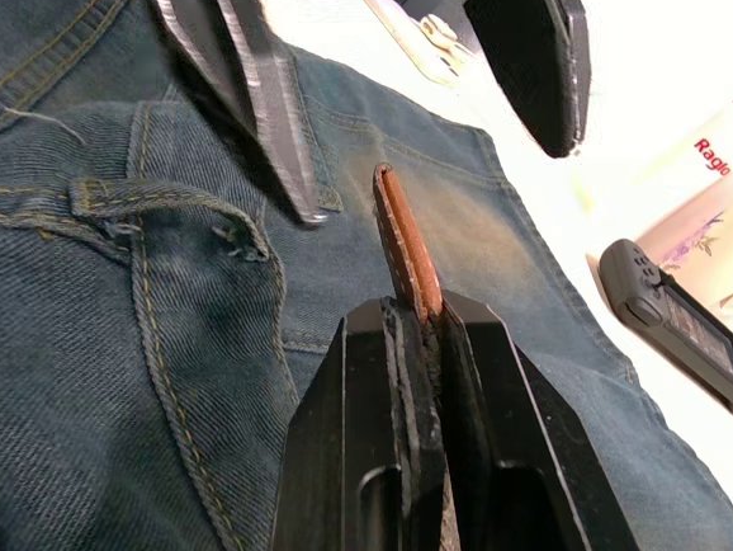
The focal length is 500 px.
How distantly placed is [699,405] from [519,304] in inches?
9.25

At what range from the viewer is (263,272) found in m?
0.167

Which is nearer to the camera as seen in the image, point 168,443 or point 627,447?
point 168,443

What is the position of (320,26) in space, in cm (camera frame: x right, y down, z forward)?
(-4.0, -21.8, 43.4)

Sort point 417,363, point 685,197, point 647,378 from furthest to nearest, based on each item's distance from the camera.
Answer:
point 685,197, point 647,378, point 417,363

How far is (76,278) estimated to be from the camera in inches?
5.00

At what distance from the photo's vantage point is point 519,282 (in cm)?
33.8

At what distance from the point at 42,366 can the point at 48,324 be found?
0.011 m

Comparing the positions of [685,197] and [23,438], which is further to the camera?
[685,197]

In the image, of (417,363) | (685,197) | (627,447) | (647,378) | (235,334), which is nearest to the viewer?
(417,363)

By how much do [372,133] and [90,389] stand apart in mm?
258

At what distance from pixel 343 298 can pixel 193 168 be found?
75 millimetres

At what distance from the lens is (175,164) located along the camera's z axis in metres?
0.175

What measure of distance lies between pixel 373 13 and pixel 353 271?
0.435m

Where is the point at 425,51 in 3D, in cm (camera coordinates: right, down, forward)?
(6.8, -25.6, 56.5)

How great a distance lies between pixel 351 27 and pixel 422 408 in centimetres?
49.4

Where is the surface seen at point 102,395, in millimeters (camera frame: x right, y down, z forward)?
(-62, 28, 116)

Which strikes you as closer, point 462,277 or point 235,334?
point 235,334

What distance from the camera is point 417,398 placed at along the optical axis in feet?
0.224

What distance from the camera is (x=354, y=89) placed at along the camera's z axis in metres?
0.349

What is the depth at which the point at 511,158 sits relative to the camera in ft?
1.784

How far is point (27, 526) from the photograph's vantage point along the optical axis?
0.298 feet

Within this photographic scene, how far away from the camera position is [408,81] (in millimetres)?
486
